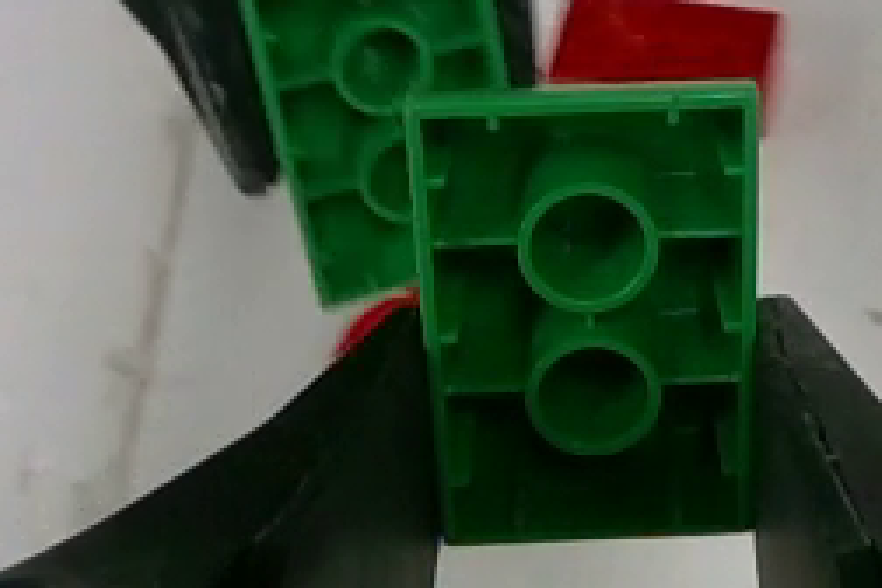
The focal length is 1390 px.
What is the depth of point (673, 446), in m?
0.14
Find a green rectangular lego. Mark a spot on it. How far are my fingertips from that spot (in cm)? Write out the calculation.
Where the fingertips would meet: at (602, 336), depth ≈ 14.9 cm
Green rectangular lego: at (586, 215), depth ≈ 13.8 cm
Ahead = object depth − fingertip depth = 13.8 − 14.9 = -1.1 cm
Right of the fingertips ≈ -0.1 cm
Down from the fingertips ≈ -1.3 cm
Straight-line distance = √(ahead² + right² + down²) = √((-1.1)² + (-0.1)² + (-1.3)²) = 1.7 cm
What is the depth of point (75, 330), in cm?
40.3
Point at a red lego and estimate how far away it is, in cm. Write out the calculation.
Location: (617, 40)
Edges: (565, 26), (771, 70)
Size in the image = √((771 − 565)² + (70 − 26)²) = 211 px
Actual size ≈ 6.1 cm
Distance = focal length × actual size / size in the image = 1390 × 6.1 / 211 = 40.2 cm
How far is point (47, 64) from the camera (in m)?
0.45
